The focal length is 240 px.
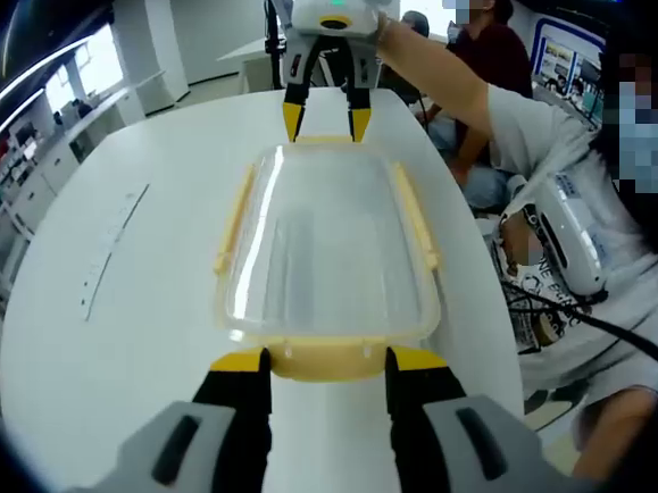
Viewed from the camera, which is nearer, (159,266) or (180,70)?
(159,266)

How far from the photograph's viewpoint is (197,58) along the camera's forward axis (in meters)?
2.93

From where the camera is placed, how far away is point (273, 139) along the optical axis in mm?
422

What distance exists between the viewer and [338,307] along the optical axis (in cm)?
19.5

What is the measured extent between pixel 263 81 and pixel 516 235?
221.8 centimetres

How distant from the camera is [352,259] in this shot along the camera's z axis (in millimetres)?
221

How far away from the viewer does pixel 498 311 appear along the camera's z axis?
215 mm

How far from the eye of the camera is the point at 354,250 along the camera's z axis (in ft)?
0.74

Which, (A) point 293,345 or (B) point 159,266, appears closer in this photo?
(A) point 293,345

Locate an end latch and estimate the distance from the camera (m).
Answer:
(329, 359), 0.110 m

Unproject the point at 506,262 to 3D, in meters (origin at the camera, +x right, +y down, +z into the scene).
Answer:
(0.262, 0.027, 0.284)

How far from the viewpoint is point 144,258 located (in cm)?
26.8

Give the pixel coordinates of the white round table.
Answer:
(103, 341)

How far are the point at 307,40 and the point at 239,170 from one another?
0.801 ft

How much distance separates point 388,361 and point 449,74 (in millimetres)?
373

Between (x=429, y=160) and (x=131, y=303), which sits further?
(x=429, y=160)

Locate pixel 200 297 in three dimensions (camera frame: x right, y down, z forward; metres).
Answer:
(-0.143, 0.058, 0.238)

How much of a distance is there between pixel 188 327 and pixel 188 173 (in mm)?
295

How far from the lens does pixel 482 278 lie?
0.24 metres
